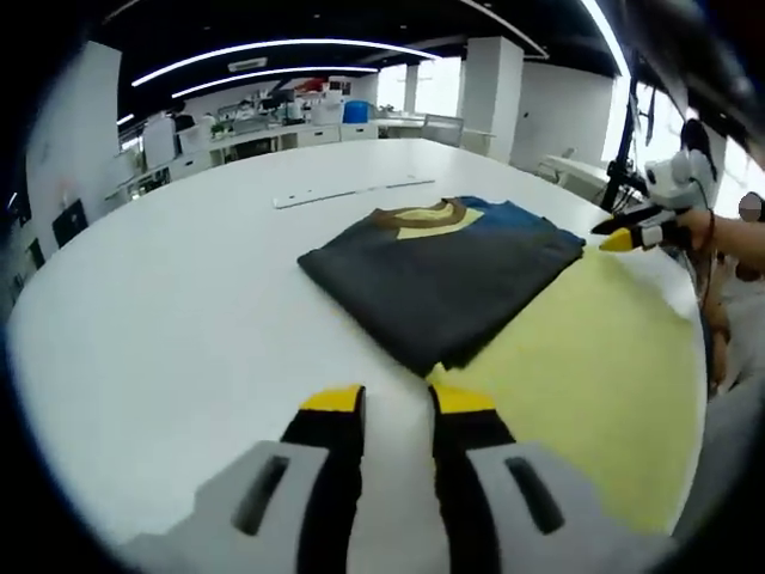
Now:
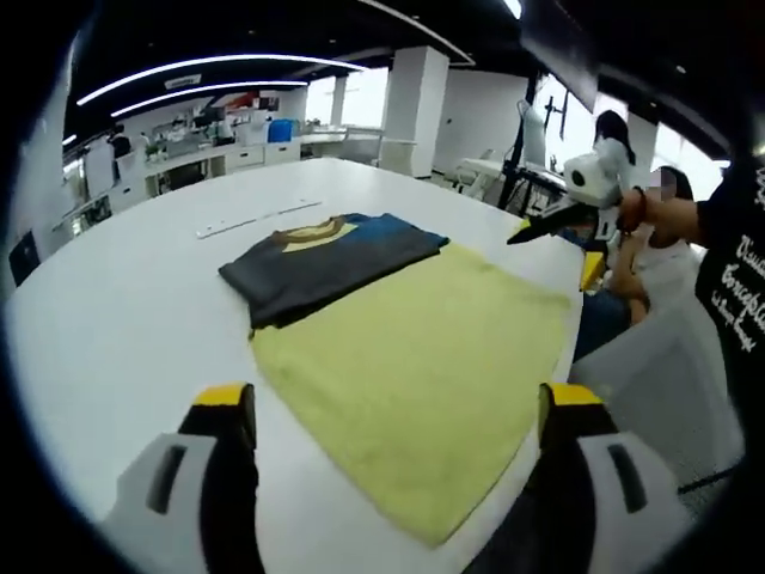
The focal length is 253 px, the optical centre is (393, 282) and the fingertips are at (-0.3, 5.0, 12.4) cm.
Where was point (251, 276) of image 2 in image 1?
[352, 268]
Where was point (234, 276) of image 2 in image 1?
[327, 267]
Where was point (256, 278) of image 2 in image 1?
[359, 270]
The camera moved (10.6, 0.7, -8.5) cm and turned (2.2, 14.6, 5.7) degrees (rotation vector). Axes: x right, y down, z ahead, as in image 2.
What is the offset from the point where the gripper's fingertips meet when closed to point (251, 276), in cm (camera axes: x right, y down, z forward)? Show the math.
Same point in image 1: (352, 268)
Lens distortion: too large to triangulate
Estimated depth ≈ 28.8 cm
Right of the camera ≈ -18.3 cm
Down from the camera ≈ -0.7 cm
From the fingertips = (right, down, depth) - fingertips = (-18.3, -0.7, 28.8) - (-0.3, 5.0, 12.4) = (-18.0, -5.7, 16.4) cm
Between the fingers? no
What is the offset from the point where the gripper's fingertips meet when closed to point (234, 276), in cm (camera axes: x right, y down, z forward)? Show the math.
Same point in image 1: (327, 267)
Lens distortion: too large to triangulate
Estimated depth ≈ 28.3 cm
Right of the camera ≈ -20.8 cm
Down from the camera ≈ -0.7 cm
From the fingertips = (right, down, depth) - fingertips = (-20.8, -0.7, 28.3) - (-0.3, 5.0, 12.4) = (-20.5, -5.7, 15.9) cm
Between the fingers? no
